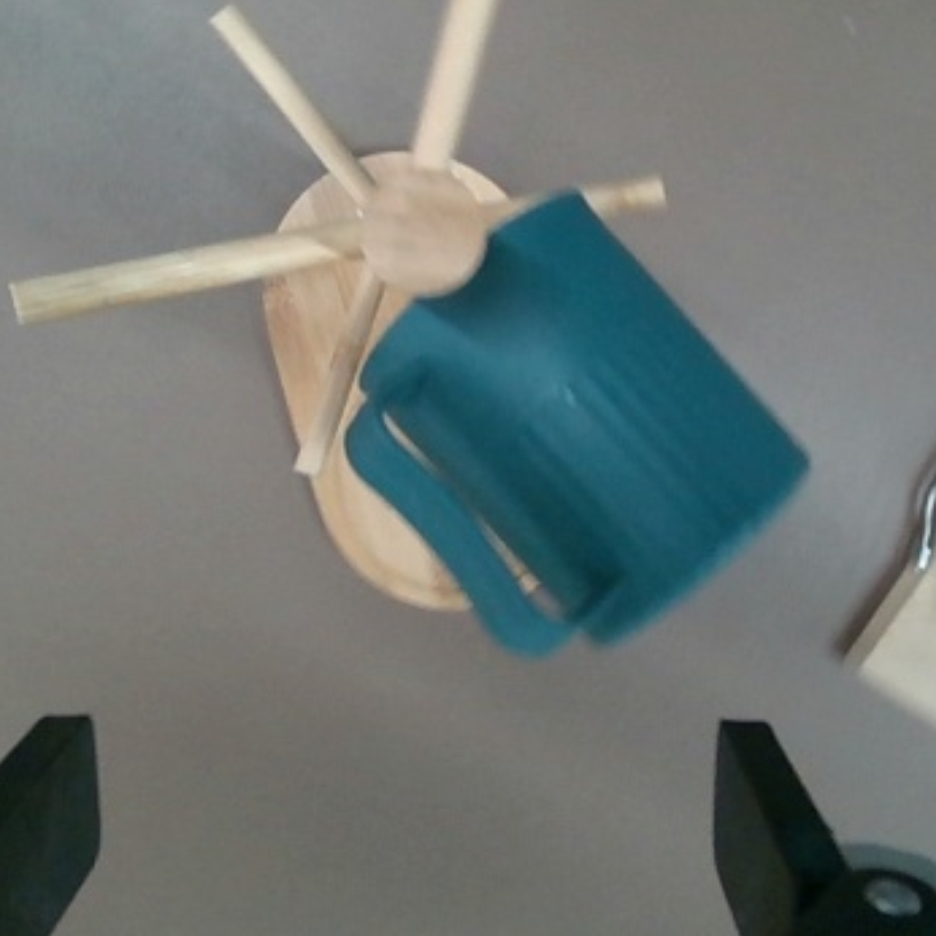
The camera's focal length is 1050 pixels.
Operator: Which side of the handle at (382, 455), right or left from the camera's view, can a gripper come in from sideways with no risk of bumping the cup?
Robot: left
Operator: If the cup were in the middle of the frame, which direction, left or right, would the camera turn to put the handle there instead?
Robot: left
